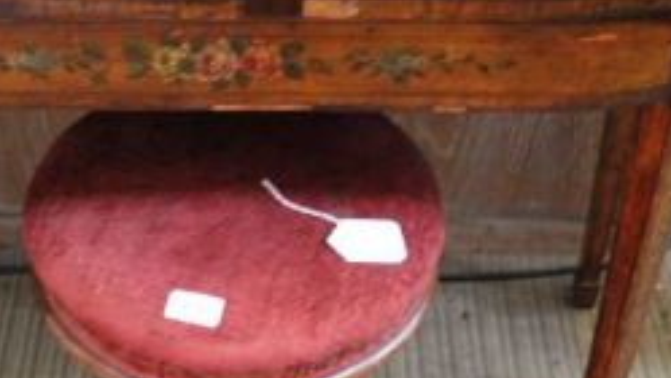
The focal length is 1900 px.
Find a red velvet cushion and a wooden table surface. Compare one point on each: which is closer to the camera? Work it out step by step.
Red velvet cushion: at (230, 244), depth ≈ 153.1 cm
Wooden table surface: at (308, 4), depth ≈ 134.9 cm
Compare the depths: 134.9 < 153.1
Closer: wooden table surface
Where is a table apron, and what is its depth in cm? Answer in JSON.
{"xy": [227, 63], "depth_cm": 139.7}
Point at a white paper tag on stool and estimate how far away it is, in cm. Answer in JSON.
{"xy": [370, 241], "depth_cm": 153.6}
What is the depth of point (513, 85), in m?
1.404
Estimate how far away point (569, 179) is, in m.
2.055
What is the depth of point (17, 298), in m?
2.103
